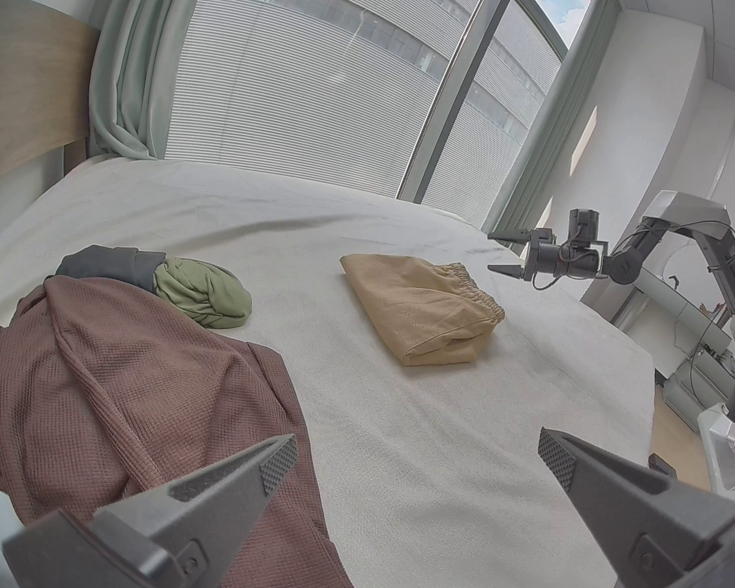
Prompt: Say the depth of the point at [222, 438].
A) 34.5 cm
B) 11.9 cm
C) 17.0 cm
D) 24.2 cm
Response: C

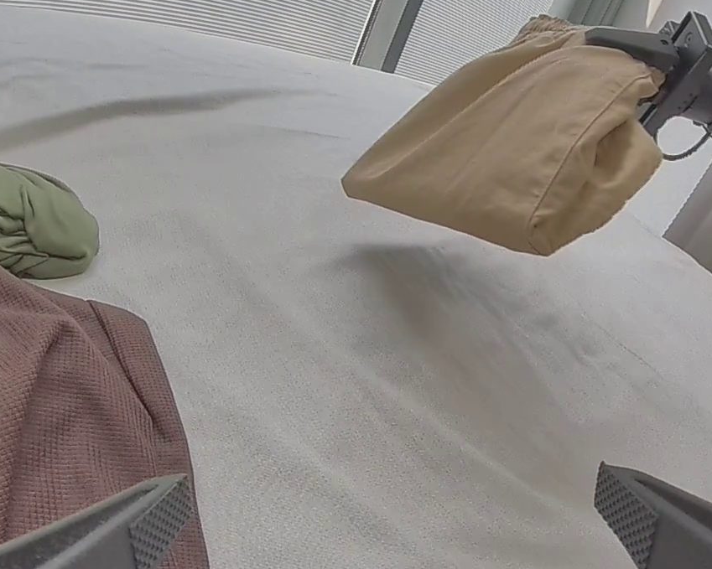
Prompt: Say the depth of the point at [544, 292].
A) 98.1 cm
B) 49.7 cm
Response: B

